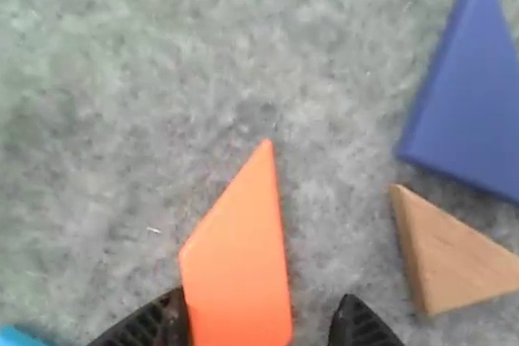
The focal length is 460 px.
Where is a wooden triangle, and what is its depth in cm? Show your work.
Location: (448, 257)
Edge pixels: (419, 308), (468, 226)
Apparent size = sqrt((468 - 419)^2 + (308 - 226)^2) = 96 px
Physical size: about 2.5 cm
Depth = focal length * physical size / apparent size = 460 * 2.5 / 96 = 12.0 cm
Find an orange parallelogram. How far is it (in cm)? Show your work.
Location: (235, 288)
Edge pixels: (184, 292), (288, 280)
Apparent size = sqrt((288 - 184)^2 + (292 - 280)^2) = 105 px
Physical size: about 2.7 cm
Depth = focal length * physical size / apparent size = 460 * 2.7 / 105 = 11.8 cm
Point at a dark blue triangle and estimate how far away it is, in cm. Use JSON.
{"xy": [478, 110], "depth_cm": 11.9}
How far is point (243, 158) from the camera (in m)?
0.122
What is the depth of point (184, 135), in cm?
12.1
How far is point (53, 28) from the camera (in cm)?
11.6
